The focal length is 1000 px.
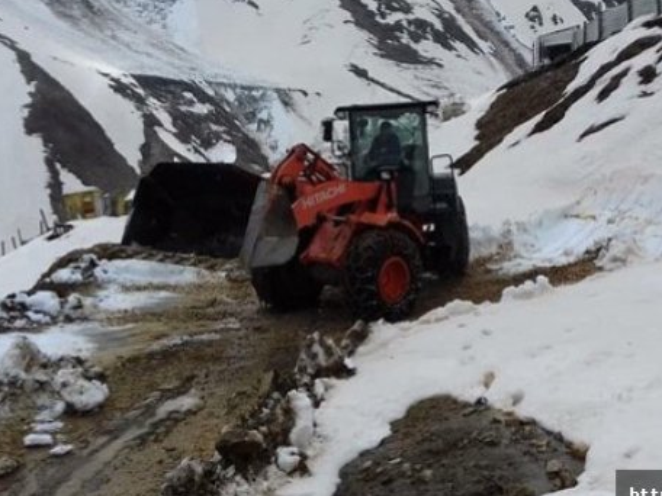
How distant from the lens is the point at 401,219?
10.9 meters

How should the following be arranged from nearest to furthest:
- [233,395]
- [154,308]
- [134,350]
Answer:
[233,395] → [134,350] → [154,308]

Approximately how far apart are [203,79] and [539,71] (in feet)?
141

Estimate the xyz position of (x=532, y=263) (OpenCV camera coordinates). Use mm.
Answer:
(2762, 210, 13582)

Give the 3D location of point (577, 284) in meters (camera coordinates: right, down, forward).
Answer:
(2.65, 0.40, 10.62)

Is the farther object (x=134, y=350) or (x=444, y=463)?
(x=134, y=350)

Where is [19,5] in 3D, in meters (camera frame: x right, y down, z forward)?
(-24.14, -18.88, 78.81)

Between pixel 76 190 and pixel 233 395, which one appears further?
pixel 76 190

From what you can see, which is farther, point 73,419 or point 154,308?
point 154,308

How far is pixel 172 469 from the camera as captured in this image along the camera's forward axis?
656cm

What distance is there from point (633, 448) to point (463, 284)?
297 inches

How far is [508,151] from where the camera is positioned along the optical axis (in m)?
21.3

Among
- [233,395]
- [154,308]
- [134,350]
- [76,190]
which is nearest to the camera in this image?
[233,395]

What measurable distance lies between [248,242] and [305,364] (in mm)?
3188

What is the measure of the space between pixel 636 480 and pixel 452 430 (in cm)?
188

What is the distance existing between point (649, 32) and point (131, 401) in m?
17.9

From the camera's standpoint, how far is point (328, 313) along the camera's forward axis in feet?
37.5

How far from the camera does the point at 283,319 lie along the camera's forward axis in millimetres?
11462

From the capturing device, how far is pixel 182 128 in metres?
58.8

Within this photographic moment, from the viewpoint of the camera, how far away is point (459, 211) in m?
12.5

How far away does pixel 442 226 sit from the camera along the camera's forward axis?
12.3m

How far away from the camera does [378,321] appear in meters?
10.2

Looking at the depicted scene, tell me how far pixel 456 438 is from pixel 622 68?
16594 mm
